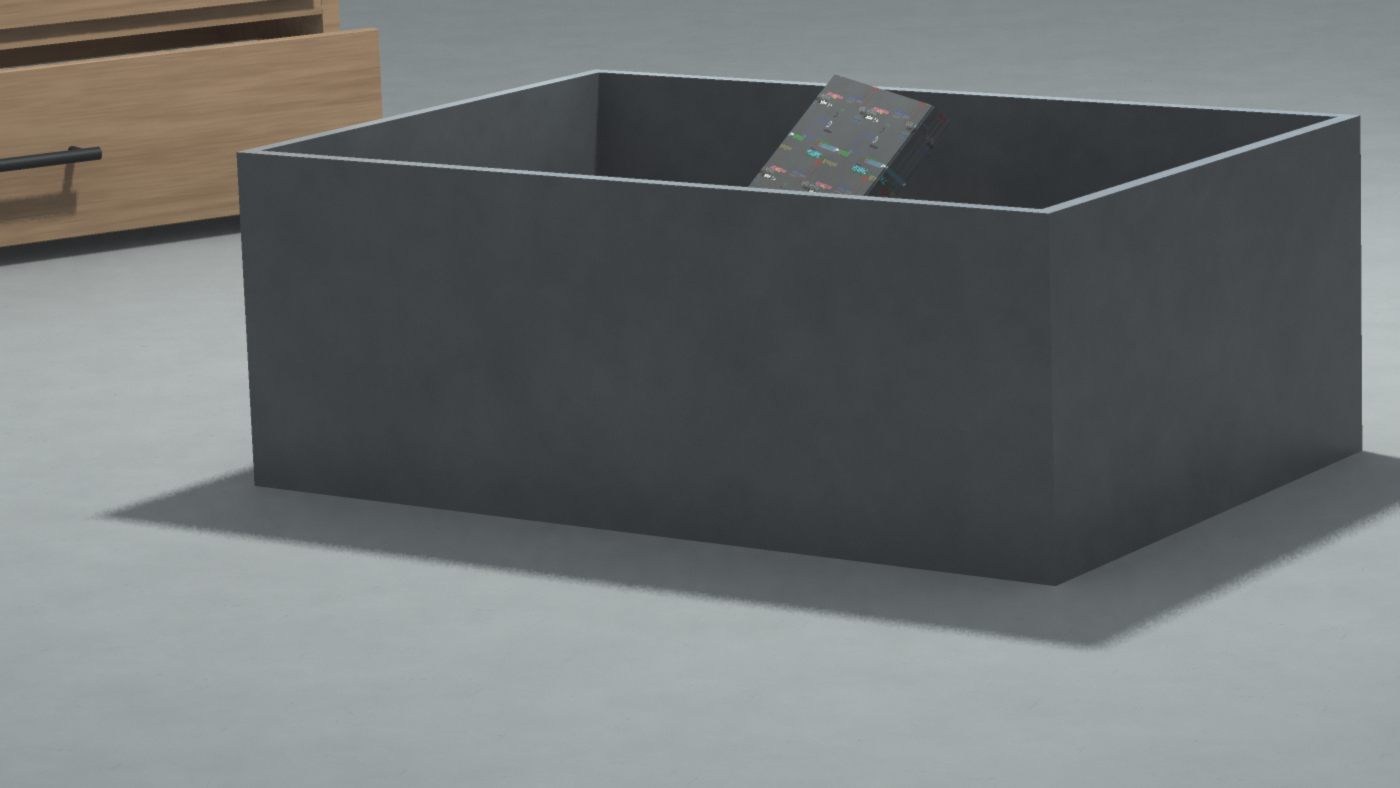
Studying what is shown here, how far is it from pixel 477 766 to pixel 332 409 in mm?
647

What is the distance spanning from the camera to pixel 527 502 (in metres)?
2.979

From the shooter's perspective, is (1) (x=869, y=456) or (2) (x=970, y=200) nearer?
(1) (x=869, y=456)

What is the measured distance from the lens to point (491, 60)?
200.35 inches

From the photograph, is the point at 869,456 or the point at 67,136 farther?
the point at 67,136

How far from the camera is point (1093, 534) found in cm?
280.4

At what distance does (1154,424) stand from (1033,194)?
367 millimetres

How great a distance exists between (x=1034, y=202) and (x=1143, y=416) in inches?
14.71

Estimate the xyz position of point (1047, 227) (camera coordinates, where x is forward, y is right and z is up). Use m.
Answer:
(2.729, 0.199, 0.095)

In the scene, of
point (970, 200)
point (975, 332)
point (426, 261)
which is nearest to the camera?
point (975, 332)

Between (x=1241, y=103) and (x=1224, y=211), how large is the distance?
5.633ft

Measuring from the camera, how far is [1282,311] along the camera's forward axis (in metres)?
2.983

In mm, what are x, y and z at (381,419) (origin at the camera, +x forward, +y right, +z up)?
(3033, -203, -16)

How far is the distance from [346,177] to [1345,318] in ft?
2.118

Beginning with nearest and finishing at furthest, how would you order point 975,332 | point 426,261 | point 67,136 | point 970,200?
point 975,332 → point 426,261 → point 970,200 → point 67,136

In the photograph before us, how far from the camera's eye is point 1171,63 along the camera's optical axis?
4890 mm

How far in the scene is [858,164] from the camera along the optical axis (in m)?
3.031

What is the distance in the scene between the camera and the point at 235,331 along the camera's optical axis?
11.908 feet

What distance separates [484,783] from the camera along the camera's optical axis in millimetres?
2414

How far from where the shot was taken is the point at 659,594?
278.4 centimetres

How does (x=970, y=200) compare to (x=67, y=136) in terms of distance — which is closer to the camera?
(x=970, y=200)

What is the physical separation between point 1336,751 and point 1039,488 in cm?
39.0

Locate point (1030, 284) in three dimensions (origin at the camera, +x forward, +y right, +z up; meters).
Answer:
(2.743, 0.190, 0.063)
